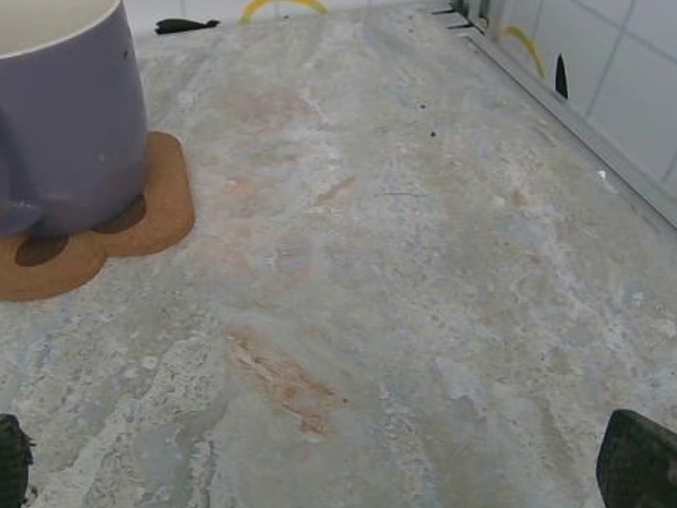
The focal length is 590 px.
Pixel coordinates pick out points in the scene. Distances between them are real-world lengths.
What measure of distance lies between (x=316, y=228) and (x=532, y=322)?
3.88 inches

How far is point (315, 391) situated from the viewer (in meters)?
0.207

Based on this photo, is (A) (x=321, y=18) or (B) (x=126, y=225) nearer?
(B) (x=126, y=225)

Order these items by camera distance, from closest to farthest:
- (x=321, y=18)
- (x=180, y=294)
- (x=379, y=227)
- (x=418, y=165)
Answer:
(x=180, y=294)
(x=379, y=227)
(x=418, y=165)
(x=321, y=18)

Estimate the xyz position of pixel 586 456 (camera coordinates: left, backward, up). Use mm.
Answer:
(-79, -194, -65)

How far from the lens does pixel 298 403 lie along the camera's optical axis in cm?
20.3

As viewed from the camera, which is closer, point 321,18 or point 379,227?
point 379,227

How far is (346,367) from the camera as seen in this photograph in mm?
214

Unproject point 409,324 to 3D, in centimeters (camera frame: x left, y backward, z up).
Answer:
(-2.7, -22.9, -2.7)

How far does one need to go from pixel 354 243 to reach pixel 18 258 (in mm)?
143

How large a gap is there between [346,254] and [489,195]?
3.16 inches

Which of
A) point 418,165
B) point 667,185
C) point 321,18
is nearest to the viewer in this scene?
point 418,165

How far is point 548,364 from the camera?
8.60 inches

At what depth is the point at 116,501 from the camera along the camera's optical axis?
17.7 cm

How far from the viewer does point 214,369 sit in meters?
0.212

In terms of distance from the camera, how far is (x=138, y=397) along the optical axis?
20.2cm

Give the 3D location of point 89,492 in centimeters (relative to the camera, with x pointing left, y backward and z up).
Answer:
(7.7, -17.8, -7.4)

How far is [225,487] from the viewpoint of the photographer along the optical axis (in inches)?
7.15

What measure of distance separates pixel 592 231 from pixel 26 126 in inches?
9.39

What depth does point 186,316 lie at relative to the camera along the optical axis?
22.8cm

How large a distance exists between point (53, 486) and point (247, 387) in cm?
6.8

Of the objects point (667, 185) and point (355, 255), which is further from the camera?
point (667, 185)

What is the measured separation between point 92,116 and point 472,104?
0.218 meters
